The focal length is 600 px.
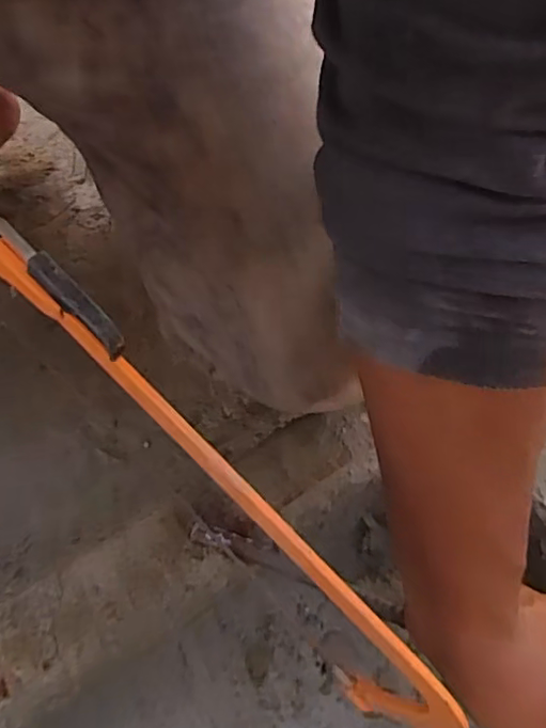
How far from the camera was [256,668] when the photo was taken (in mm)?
500

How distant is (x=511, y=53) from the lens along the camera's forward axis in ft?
0.490

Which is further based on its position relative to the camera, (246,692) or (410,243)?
(246,692)

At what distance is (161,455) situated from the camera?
55.0 centimetres

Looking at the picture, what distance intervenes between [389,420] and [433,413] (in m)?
0.025

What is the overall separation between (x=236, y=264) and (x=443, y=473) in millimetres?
148

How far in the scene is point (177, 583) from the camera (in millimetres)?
381

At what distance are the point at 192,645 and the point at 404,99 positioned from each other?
443 millimetres

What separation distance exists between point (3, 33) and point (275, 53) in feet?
0.623

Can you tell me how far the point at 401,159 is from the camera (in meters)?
0.189

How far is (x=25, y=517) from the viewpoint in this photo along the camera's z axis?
534 mm

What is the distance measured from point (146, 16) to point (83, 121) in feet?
0.258

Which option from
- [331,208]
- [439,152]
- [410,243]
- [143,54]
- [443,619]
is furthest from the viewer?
[143,54]

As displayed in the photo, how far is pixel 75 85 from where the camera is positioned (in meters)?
0.363

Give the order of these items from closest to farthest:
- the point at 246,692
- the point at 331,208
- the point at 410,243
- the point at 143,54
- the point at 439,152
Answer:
the point at 439,152 → the point at 410,243 → the point at 331,208 → the point at 143,54 → the point at 246,692

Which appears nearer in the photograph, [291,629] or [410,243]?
[410,243]

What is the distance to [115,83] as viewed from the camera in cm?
35.3

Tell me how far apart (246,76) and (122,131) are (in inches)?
3.42

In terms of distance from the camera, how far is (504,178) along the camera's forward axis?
177 mm

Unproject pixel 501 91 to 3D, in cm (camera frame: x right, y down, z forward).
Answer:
(6.5, -7.8, 15.8)

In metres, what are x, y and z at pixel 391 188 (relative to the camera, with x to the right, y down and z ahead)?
(0.041, -0.061, 0.198)

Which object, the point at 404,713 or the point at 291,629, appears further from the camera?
the point at 291,629

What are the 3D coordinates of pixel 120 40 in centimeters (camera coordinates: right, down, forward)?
(-9.7, -20.5, 34.7)
